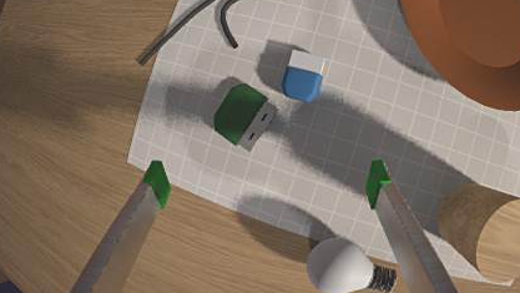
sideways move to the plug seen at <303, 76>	Right: 0.9 in.
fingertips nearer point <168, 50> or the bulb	The bulb.
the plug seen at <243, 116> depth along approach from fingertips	2.1 in.
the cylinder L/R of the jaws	Right.
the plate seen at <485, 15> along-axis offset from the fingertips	3.1 in.
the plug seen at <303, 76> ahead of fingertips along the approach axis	2.3 in.
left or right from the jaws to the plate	Right.
